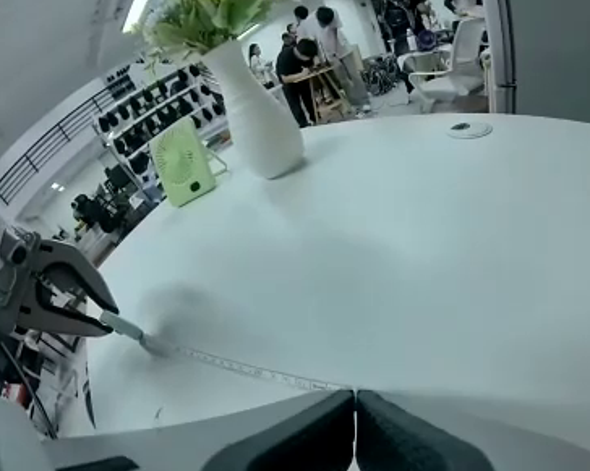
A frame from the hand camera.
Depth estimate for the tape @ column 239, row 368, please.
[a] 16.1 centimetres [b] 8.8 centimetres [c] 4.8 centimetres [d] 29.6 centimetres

[a]

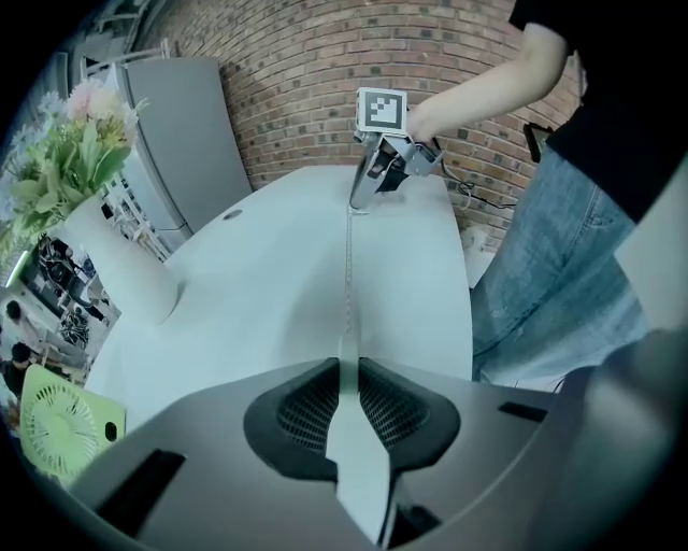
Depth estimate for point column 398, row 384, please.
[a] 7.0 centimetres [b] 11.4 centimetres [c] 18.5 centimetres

[a]

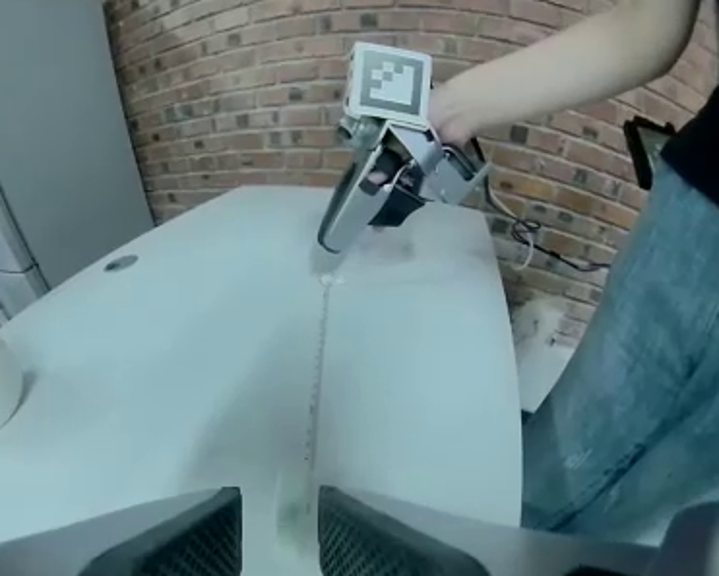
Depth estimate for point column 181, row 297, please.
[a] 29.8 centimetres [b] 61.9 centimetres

[a]

